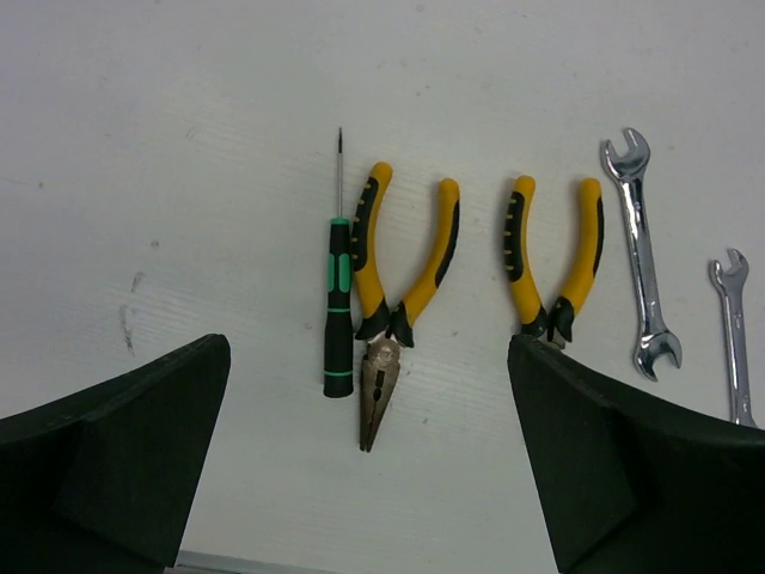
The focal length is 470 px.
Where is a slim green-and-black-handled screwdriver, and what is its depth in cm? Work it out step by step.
Pixel: (338, 331)
Opposite edges: (338, 135), (338, 397)
Apparent span = 397 - 135 = 262 px
Actual span ≈ 14.0 cm
Distance from the camera = focal length × actual span / apparent span = 470 × 14.0 / 262 = 25.1 cm
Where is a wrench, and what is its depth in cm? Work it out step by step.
Pixel: (625, 168)
Opposite edges: (625, 155), (657, 356)
Apparent span = √((657 - 625)² + (356 - 155)²) = 204 px
Actual span ≈ 12.5 cm
Distance from the camera = focal length × actual span / apparent span = 470 × 12.5 / 204 = 28.8 cm
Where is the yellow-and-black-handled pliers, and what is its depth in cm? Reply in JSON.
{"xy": [386, 329], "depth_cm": 25.5}
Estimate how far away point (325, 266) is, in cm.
25.6
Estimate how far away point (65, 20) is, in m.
0.225
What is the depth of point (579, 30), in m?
0.262
